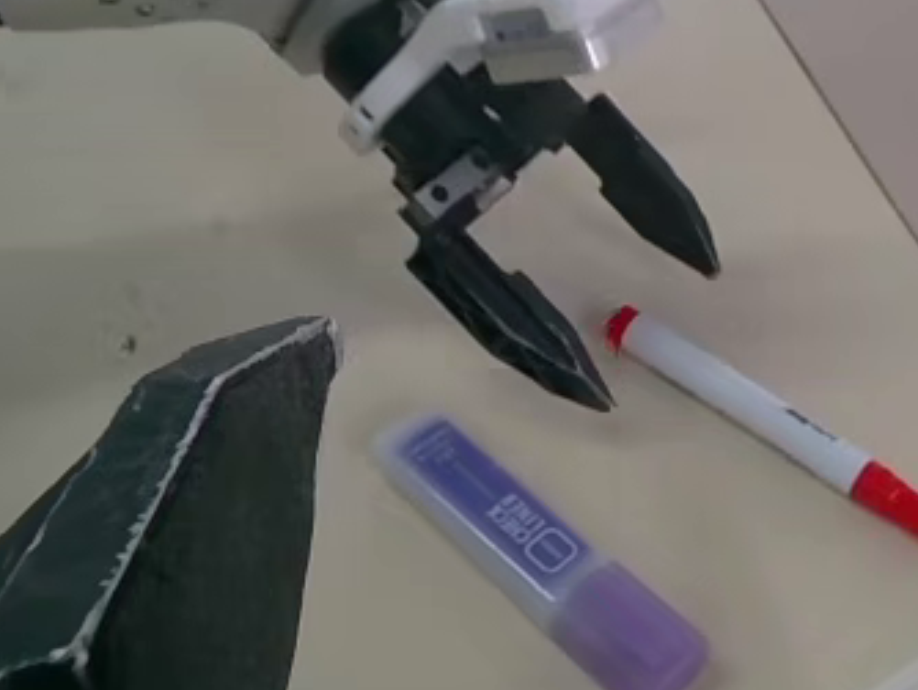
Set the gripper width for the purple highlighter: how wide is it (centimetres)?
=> Maybe 2.4 cm.
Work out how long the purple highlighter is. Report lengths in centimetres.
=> Around 10.9 cm, longest side.
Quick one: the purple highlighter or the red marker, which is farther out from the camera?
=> The red marker is deeper.
